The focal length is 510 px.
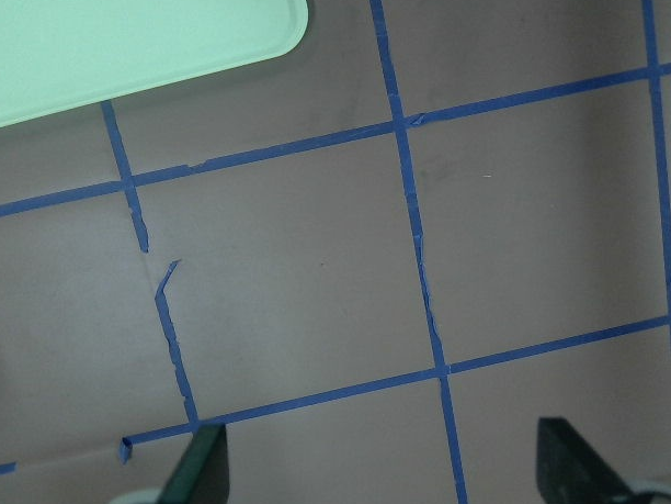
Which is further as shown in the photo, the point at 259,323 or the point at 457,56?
the point at 259,323

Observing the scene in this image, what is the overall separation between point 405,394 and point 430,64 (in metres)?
0.310

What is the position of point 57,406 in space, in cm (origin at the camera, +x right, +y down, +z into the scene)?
(-26.2, 14.6, 48.1)

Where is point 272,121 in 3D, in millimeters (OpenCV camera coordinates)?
(-55, -114, 444)

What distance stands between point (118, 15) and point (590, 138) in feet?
1.390

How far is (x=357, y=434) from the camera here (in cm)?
50.6

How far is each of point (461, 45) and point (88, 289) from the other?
0.396 meters

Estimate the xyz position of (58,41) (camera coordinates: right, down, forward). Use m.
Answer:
(-0.227, -0.173, 0.418)

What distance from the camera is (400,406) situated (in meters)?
0.503

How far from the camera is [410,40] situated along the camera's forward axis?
438 mm

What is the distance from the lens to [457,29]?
0.438 metres

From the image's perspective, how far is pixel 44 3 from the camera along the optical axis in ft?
1.349

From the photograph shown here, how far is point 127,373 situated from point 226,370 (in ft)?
0.300

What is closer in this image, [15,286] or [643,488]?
[15,286]

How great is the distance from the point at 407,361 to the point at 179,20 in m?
0.366

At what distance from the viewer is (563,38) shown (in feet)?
1.460

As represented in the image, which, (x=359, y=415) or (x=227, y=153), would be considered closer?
(x=227, y=153)

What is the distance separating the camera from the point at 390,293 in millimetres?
480

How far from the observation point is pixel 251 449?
50.2 centimetres

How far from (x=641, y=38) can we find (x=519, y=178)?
162mm

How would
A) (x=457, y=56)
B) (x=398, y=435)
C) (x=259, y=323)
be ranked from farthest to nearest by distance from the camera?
(x=398, y=435) > (x=259, y=323) > (x=457, y=56)

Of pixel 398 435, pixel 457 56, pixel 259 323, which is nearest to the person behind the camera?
pixel 457 56

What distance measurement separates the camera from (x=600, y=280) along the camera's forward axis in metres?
0.491
